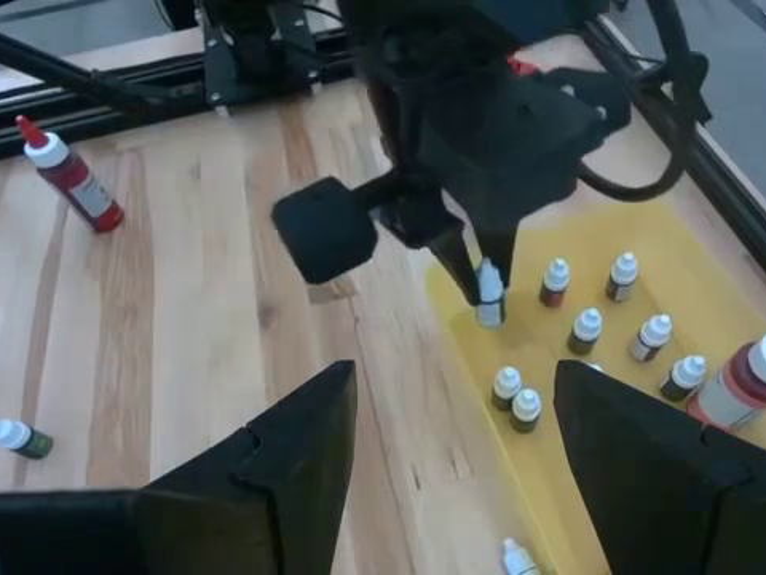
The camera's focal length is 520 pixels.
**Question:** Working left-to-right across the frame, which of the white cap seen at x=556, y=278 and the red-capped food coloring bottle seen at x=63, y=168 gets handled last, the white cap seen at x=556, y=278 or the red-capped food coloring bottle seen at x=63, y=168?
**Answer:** the white cap

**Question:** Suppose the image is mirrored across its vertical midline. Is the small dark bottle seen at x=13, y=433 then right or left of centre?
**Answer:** right

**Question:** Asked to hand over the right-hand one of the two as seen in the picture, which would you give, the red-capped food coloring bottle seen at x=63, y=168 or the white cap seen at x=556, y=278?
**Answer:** the white cap

